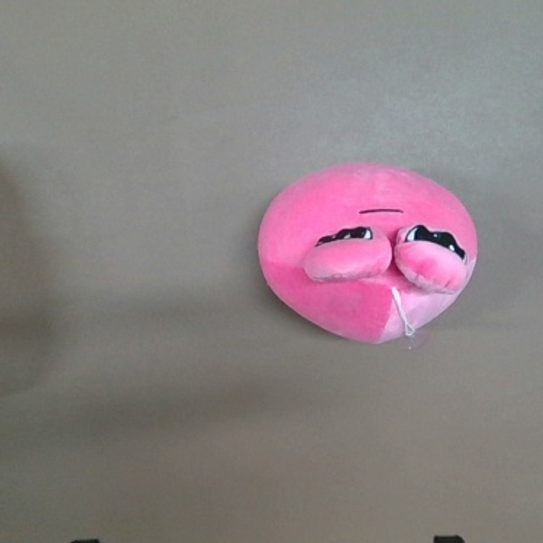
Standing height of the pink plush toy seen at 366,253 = 18.9 cm
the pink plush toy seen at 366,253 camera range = 37.7 cm
